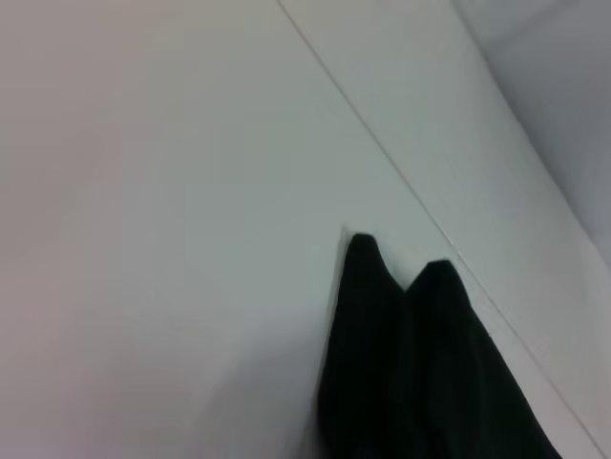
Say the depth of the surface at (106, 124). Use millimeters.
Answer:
197 millimeters.
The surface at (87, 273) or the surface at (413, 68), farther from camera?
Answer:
The surface at (413, 68).
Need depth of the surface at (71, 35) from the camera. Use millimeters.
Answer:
201 millimeters.
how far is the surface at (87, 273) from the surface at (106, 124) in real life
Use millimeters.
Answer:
57 millimeters.
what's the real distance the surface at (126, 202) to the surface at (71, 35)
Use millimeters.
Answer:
63 millimeters.
